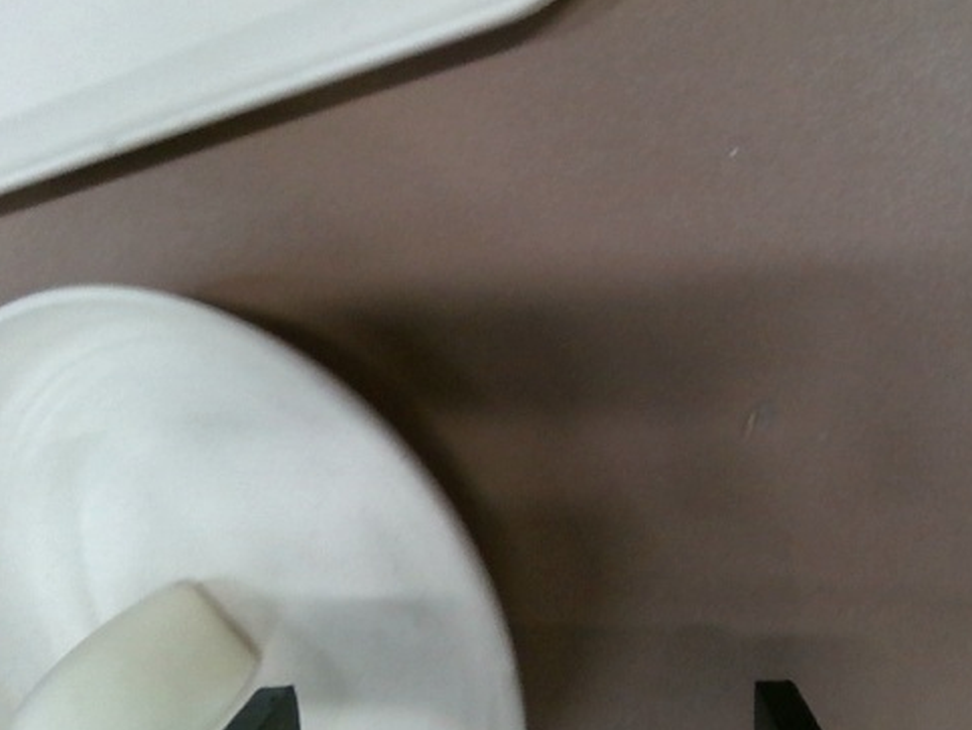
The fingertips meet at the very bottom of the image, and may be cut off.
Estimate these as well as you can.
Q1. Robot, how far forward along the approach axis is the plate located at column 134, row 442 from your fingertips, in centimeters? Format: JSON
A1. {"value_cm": 5.0}

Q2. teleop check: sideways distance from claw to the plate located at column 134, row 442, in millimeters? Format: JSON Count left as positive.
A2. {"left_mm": 108}

